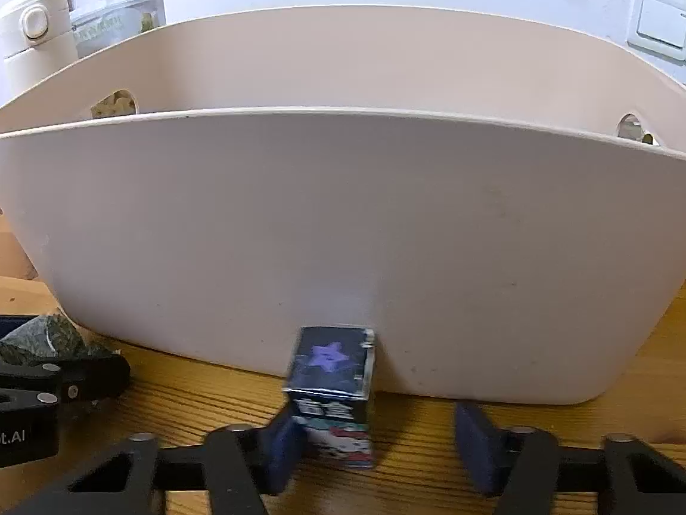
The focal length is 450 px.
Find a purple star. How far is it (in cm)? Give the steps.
Location: (325, 357)
Endpoints: (307, 362), (344, 354)
Size in pixels = sqrt((344 - 307)^2 + (362 - 354)^2) = 38 px
True size ≈ 1.1 cm
Depth = focal length * true size / size in pixels = 450 * 1.1 / 38 = 13.0 cm
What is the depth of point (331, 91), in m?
0.268
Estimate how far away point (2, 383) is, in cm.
10.4
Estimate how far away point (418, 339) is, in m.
0.136
